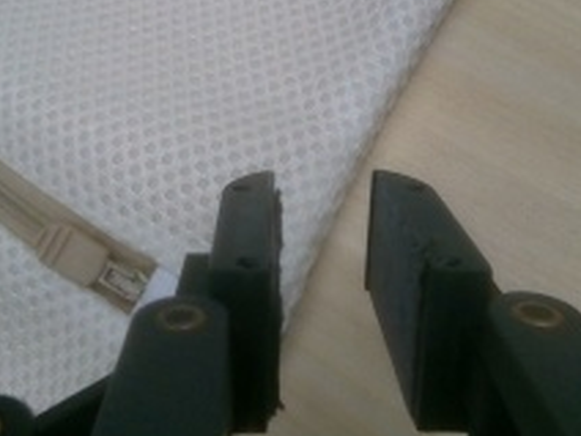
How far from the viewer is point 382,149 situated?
130 millimetres

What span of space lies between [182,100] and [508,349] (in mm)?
101

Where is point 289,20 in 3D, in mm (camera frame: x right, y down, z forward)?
(0, -49, 145)

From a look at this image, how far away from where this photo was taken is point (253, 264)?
0.080 m

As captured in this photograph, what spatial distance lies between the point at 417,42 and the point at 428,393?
8.4 cm

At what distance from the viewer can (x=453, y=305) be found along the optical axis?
3.00 inches

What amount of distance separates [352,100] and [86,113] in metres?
0.067

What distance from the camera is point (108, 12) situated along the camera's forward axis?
15.9 centimetres

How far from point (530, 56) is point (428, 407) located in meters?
0.094

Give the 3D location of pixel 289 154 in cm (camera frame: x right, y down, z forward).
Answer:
(0.0, -1.4, 12.7)

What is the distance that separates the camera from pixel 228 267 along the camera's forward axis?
0.078m

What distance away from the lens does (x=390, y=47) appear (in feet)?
0.416

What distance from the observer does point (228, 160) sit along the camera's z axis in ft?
0.432

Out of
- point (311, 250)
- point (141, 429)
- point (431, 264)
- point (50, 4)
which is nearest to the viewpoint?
point (141, 429)

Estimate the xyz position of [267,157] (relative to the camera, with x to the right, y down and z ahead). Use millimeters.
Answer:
(-5, -13, 129)

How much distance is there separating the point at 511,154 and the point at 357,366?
0.192ft

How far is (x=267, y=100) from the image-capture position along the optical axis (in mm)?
136

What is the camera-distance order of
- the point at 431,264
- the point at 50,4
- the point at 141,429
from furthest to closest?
the point at 50,4 > the point at 431,264 > the point at 141,429

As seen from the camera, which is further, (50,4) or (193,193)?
(50,4)

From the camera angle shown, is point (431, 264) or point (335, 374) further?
point (335, 374)

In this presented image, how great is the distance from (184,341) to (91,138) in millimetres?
89

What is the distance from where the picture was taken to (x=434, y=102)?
5.52 inches

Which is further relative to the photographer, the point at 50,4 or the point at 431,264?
the point at 50,4
